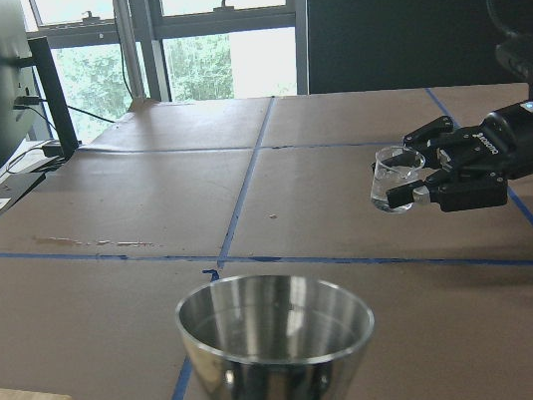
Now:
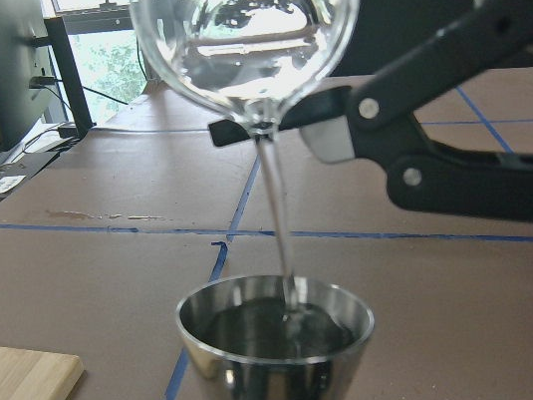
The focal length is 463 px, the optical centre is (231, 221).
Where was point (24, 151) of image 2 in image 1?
[8, 170]
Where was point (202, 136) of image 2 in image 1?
[189, 156]
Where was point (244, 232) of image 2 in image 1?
[235, 259]
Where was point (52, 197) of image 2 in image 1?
[38, 222]
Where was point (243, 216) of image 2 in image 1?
[233, 242]
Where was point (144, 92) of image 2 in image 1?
[130, 109]
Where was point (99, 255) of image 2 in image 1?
[88, 285]
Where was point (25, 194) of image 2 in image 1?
[10, 219]
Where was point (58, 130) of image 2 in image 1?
[42, 148]
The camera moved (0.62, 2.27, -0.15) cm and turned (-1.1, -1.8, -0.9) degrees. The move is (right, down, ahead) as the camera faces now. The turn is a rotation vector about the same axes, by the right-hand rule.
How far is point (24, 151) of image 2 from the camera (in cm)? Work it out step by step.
Same point in image 1: (8, 170)
Lens distortion: small
Without the rotation = (8, 170) rotated by (1.1, 1.8, 0.9) degrees = (26, 158)
Shift in y = 158 - 151 = 7 px, too small to triangulate
Depth ≈ 123.2 cm
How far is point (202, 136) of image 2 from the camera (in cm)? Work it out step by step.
Same point in image 1: (189, 156)
Lens distortion: small
Without the rotation = (189, 156) rotated by (1.1, 1.8, 0.9) degrees = (205, 147)
Shift in y = 147 - 136 = 11 px
Pixels from centre = 147 - 221 = -74 px
Depth = (focal length × move down - pixels from centre × move ahead) / shift = (463 × 2.27 - (-74) × (-0.15)) / 11 = (1051.01 - 11.1) / 11 = 1039.91 / 11 = 94.5 cm
